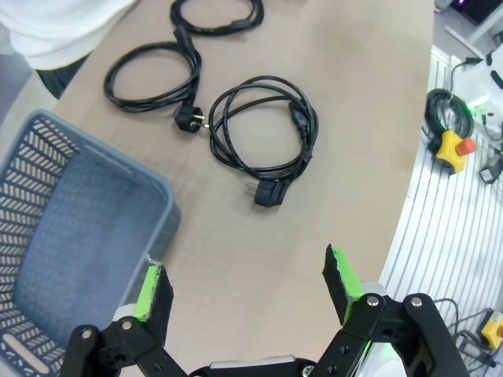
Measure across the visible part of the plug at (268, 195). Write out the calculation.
Real size ≈ 3.4 cm
Edge pixels: (268, 181), (268, 206)
Apparent size = 206 - 181 = 25 px
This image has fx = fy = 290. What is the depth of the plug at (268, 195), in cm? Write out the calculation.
Depth = focal length * real size / apparent size = 290 * 3.4 / 25 = 39.4 cm
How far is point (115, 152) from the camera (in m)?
0.264
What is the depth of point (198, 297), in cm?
36.3
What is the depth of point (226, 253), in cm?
37.8
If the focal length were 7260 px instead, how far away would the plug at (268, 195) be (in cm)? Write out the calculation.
Depth = focal length * real size / apparent size = 7260 * 3.4 / 25 = 987.4 cm
